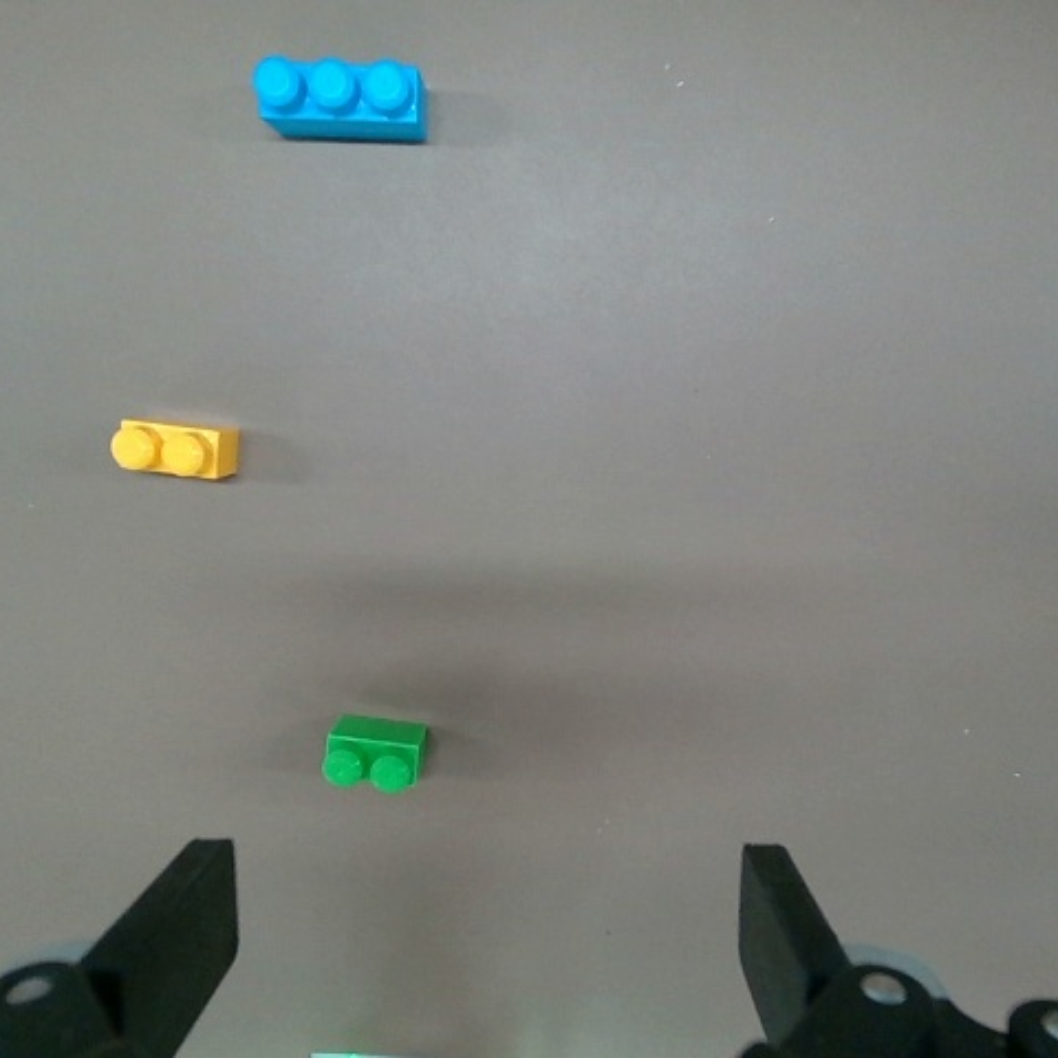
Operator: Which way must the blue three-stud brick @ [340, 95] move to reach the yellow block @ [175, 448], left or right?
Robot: left
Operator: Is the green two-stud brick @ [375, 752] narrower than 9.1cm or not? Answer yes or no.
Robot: yes
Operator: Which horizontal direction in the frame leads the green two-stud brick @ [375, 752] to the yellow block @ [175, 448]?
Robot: left
